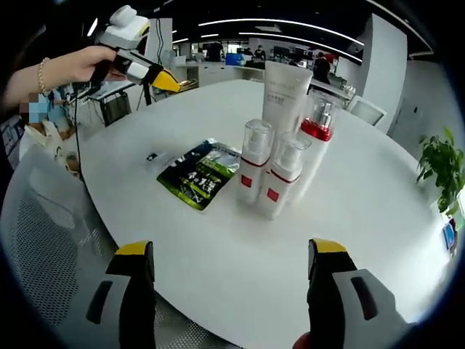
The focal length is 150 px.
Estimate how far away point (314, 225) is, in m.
0.201
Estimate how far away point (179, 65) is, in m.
2.735
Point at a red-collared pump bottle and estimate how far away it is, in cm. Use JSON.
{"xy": [257, 145], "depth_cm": 15.5}
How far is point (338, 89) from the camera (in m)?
2.042
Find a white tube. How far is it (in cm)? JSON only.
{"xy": [286, 81], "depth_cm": 14.5}
